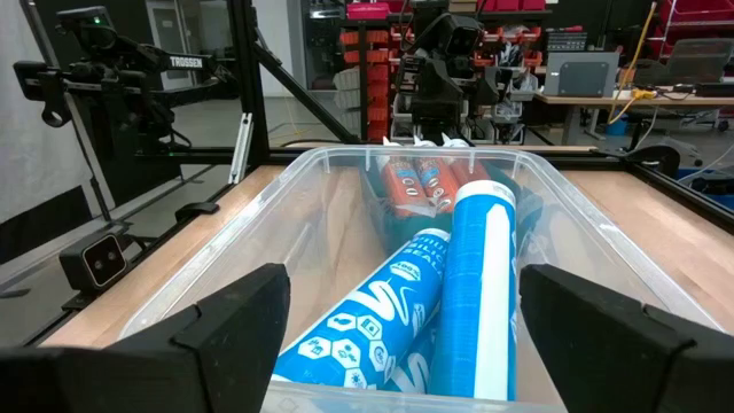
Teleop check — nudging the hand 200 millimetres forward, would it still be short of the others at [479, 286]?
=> No.
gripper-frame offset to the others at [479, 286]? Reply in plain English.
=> It's 52 millimetres right, 58 millimetres down and 84 millimetres forward in the gripper's frame.
